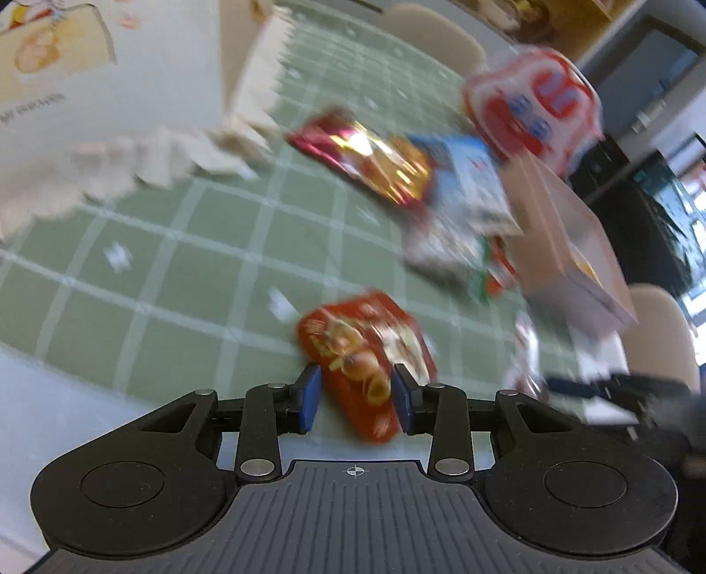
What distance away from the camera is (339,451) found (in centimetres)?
15.6

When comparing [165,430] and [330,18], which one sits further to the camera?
[330,18]

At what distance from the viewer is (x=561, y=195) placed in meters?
0.40

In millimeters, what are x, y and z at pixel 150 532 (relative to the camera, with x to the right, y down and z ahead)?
(-35, 41, 36)

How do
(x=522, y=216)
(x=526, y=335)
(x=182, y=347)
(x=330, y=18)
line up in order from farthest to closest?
(x=330, y=18) > (x=522, y=216) > (x=526, y=335) > (x=182, y=347)

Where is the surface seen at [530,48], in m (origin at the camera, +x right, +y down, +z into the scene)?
(0.271, -0.372, 0.345)

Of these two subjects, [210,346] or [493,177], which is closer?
[210,346]

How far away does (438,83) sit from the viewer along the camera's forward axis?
52.8cm

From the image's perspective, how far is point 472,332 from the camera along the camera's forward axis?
242 mm

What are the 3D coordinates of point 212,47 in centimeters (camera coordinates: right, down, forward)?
(-9.7, -16.9, 16.6)

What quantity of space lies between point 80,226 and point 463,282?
0.26 metres

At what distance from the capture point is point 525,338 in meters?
0.27

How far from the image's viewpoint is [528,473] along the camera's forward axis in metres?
0.05

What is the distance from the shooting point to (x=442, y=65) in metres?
0.53

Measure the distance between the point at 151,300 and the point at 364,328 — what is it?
112 mm

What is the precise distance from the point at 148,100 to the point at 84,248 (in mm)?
105

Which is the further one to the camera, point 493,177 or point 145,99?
point 493,177

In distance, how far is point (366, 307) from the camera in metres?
0.18

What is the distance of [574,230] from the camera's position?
1.435ft

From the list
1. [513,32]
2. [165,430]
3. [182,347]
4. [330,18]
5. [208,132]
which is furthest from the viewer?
[513,32]

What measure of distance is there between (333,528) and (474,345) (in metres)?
0.21

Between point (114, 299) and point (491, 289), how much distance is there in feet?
0.91

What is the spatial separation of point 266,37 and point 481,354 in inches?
17.33
